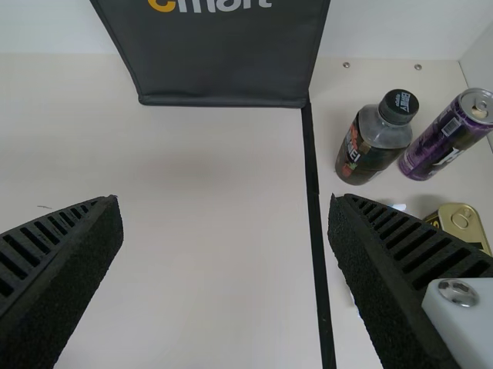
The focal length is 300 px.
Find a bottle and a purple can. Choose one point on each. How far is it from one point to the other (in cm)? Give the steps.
Bottle: pixel (379, 134), depth ≈ 37.1 cm
Purple can: pixel (466, 121), depth ≈ 36.4 cm
Offset across the image ≈ 10.5 cm
Depth offset = 37.1 − 36.4 = 0.7 cm
Distance = √(offset across the image² + depth offset²) = √(10.5² + 0.7²) = 10.5 cm
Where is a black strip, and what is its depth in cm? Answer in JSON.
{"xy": [326, 334], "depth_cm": 39.4}
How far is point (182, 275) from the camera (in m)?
0.42
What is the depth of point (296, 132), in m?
0.53
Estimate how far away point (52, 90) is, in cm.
55.3
